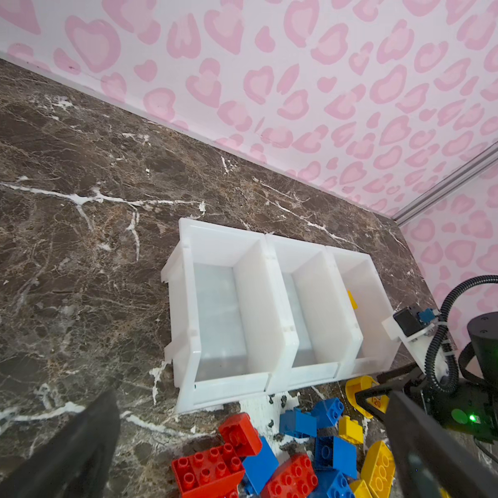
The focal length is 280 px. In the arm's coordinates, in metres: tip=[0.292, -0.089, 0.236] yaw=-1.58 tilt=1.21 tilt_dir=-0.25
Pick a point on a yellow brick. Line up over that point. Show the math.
Yellow brick: at (377, 472)
Spot straight below the gripper: (111, 454)
Error right in the picture ≈ 0.326 m
Error up in the picture ≈ -0.009 m
Picture right, in the arm's axes = (cos(yaw), sin(yaw)) = (cos(-1.58), sin(-1.58)) = (-0.009, -1.000)
Picture up, in the arm's axes = (-sin(yaw), cos(yaw)) = (1.000, -0.009)
Move = error right * picture right + error up * picture up = 0.326 * (-0.009, -1.000) + (-0.009) * (1.000, -0.009) = (-0.012, -0.326) m
Goal = tip + move = (0.292, -0.089) + (-0.012, -0.326) = (0.280, -0.415) m
Distance to move = sqrt((-0.012)^2 + (-0.326)^2) = 0.326 m
Lined up already (within 0.02 m)? 0.326 >= 0.02, so no
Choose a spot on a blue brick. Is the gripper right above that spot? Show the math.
Blue brick: at (327, 412)
Spot straight below the gripper: (111, 454)
Error right in the picture ≈ 0.233 m
Error up in the picture ≈ 0.046 m
Picture right, in the arm's axes = (cos(yaw), sin(yaw)) = (cos(-1.58), sin(-1.58)) = (-0.009, -1.000)
Picture up, in the arm's axes = (-sin(yaw), cos(yaw)) = (1.000, -0.009)
Move = error right * picture right + error up * picture up = 0.233 * (-0.009, -1.000) + 0.046 * (1.000, -0.009) = (0.044, -0.233) m
Goal = tip + move = (0.292, -0.089) + (0.044, -0.233) = (0.336, -0.322) m
Distance to move = sqrt(0.044^2 + (-0.233)^2) = 0.237 m
Lined up (within 0.02 m)? 0.237 >= 0.02, so no
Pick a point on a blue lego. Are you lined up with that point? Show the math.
Blue lego: at (335, 452)
Spot straight below the gripper: (111, 454)
Error right in the picture ≈ 0.243 m
Error up in the picture ≈ 0.008 m
Picture right, in the arm's axes = (cos(yaw), sin(yaw)) = (cos(-1.58), sin(-1.58)) = (-0.009, -1.000)
Picture up, in the arm's axes = (-sin(yaw), cos(yaw)) = (1.000, -0.009)
Move = error right * picture right + error up * picture up = 0.243 * (-0.009, -1.000) + 0.008 * (1.000, -0.009) = (0.006, -0.243) m
Goal = tip + move = (0.292, -0.089) + (0.006, -0.243) = (0.298, -0.332) m
Distance to move = sqrt(0.006^2 + (-0.243)^2) = 0.243 m
Lined up (within 0.02 m)? 0.243 >= 0.02, so no
